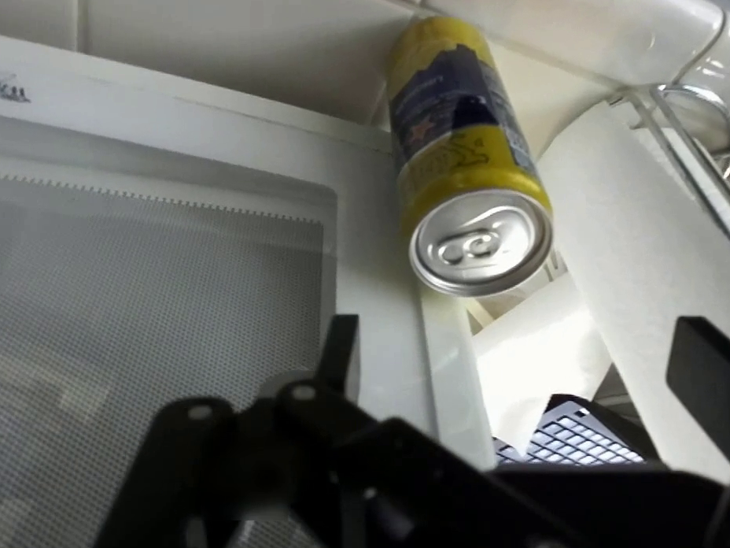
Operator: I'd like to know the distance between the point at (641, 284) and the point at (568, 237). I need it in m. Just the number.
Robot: 0.072
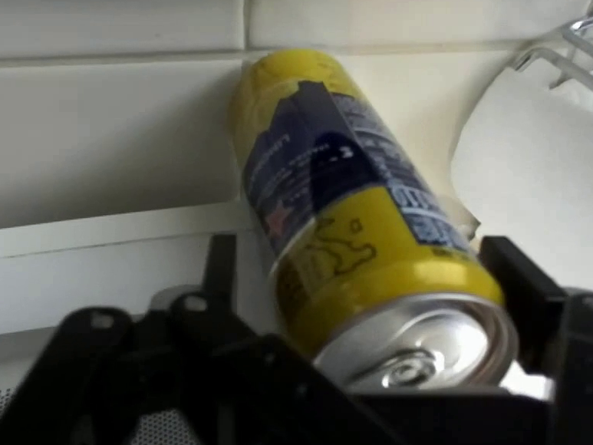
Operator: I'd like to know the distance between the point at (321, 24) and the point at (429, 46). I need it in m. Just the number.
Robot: 0.050
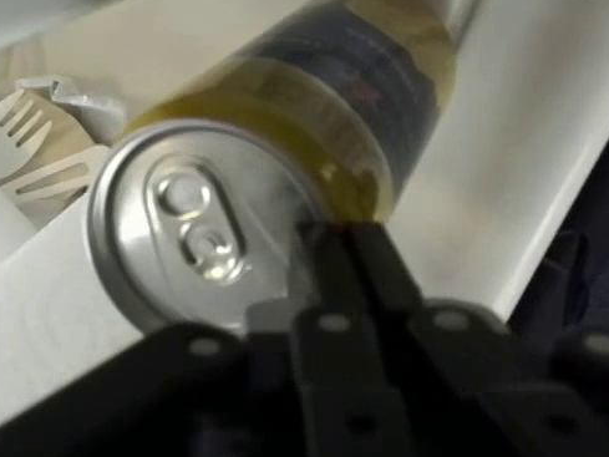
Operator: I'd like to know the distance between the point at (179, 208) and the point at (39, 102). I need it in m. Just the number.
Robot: 0.192
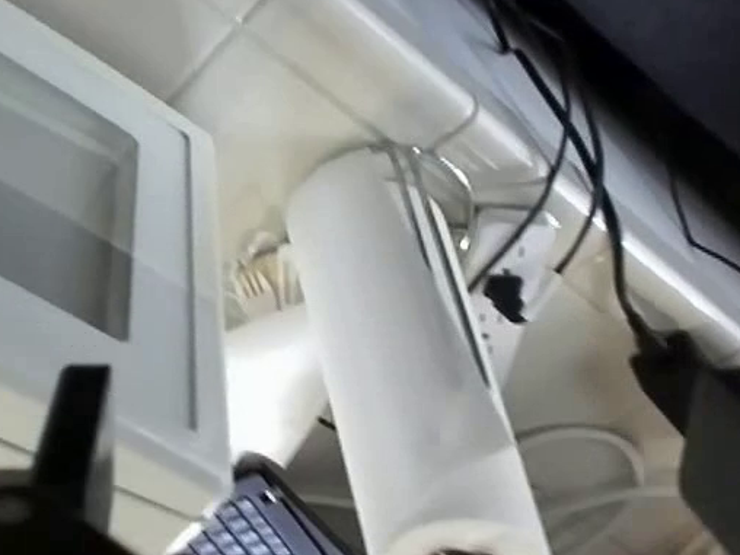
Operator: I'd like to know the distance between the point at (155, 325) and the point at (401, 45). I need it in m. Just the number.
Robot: 0.273
